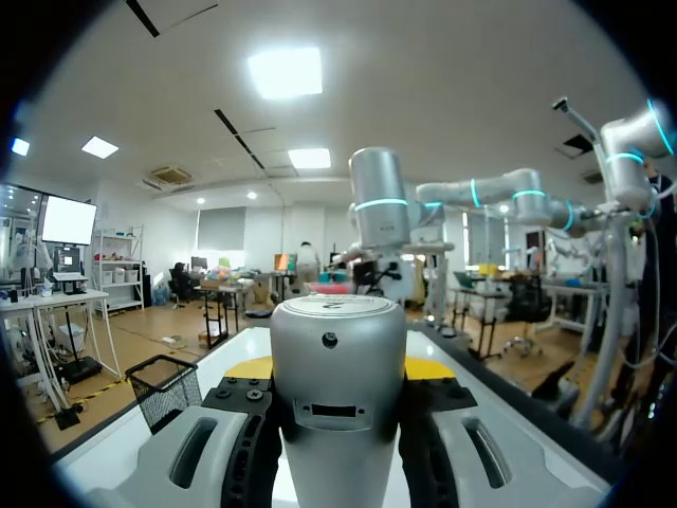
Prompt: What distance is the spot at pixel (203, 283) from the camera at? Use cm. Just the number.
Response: 196.1

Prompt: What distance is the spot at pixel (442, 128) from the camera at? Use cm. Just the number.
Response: 221.0

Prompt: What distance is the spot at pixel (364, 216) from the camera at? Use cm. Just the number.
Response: 38.4

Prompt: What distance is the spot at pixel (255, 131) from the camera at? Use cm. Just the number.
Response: 233.0

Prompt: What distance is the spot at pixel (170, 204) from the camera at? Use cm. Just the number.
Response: 414.3

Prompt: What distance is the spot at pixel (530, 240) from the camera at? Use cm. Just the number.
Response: 423.5

